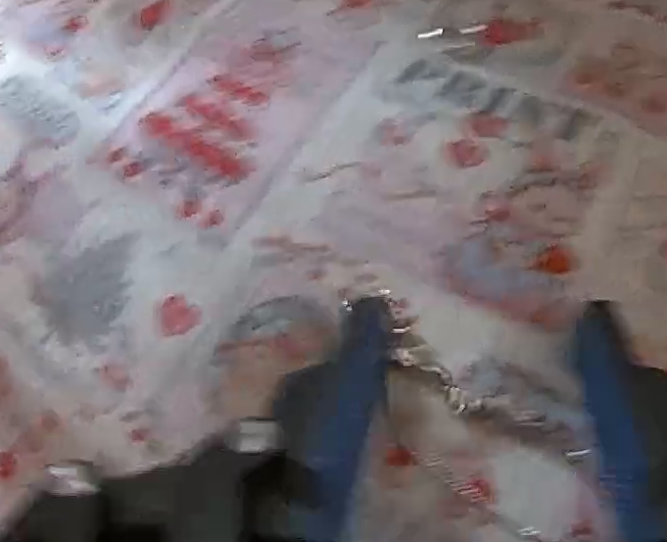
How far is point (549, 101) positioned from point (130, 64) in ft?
0.415

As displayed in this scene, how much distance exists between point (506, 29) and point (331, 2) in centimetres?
5.4

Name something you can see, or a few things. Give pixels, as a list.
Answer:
- thin chain (485, 404)

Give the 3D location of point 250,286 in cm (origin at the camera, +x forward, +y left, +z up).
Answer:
(14.3, 1.9, -0.4)

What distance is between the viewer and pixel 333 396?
0.090 meters

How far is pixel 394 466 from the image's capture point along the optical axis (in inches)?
4.65

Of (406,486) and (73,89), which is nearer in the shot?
(406,486)

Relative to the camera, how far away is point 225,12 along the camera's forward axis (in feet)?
0.605

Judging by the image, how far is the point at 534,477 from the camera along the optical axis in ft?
0.366

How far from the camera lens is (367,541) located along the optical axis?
113 mm

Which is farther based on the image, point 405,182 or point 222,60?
point 222,60

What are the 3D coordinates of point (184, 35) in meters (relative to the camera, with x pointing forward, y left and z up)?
(0.183, 0.049, 0.071)

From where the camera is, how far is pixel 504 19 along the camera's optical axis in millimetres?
162

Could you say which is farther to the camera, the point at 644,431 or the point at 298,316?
the point at 298,316

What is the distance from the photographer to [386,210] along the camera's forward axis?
144 mm

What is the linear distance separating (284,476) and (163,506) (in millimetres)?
16

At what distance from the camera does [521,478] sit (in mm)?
112

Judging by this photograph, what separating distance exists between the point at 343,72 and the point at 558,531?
0.125 metres
